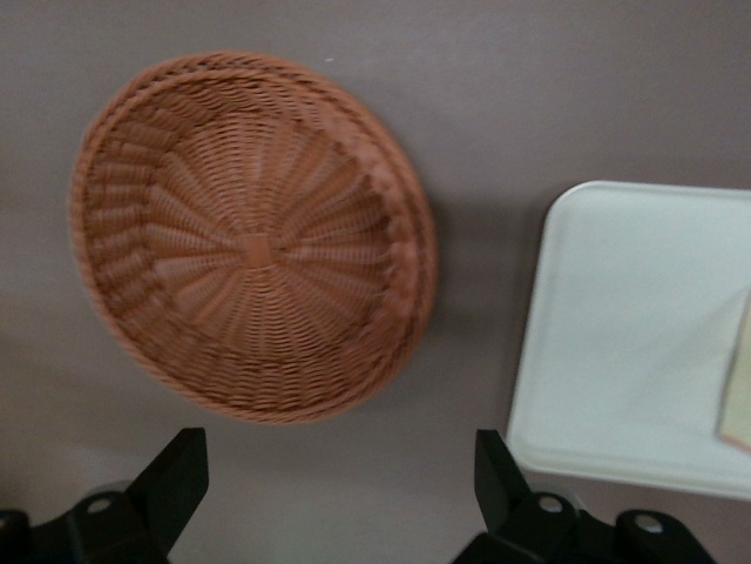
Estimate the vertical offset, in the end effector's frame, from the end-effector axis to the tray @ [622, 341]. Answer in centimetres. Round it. down by 3
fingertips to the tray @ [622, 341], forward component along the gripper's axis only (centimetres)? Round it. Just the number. 22
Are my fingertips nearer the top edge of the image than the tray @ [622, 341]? Nope
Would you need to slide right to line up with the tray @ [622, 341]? Yep
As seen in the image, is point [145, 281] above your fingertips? Yep
